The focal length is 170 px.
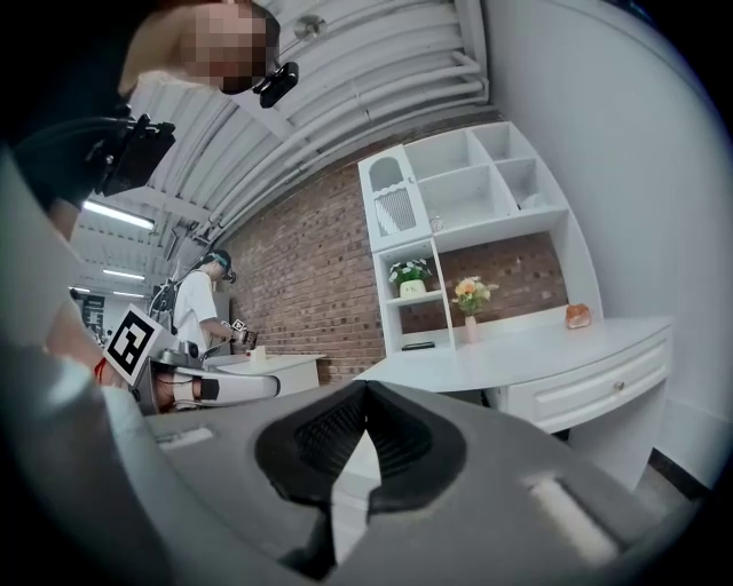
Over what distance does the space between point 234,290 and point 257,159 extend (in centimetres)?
169.2

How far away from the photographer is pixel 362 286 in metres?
1.202

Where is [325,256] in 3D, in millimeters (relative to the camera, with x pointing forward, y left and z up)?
(1369, 340, 301)

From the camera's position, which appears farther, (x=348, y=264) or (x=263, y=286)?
(x=263, y=286)

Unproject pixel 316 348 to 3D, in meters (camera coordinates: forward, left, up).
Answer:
(1.295, 0.399, -0.431)

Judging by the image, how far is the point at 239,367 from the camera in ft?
2.716

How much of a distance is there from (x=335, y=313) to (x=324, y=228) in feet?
2.425

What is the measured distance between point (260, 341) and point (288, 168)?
1.821 metres

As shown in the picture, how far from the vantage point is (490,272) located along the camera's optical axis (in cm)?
87.4

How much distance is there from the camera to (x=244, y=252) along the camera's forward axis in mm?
1965

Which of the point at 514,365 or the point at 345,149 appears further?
the point at 345,149

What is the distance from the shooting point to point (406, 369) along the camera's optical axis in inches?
20.80

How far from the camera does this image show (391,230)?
0.812 m

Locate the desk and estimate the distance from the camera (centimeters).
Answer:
(515, 355), 41.1 centimeters

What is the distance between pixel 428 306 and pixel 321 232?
1069 millimetres

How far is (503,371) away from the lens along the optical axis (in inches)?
13.35

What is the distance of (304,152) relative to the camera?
132.1cm

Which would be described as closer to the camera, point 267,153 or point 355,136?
point 355,136
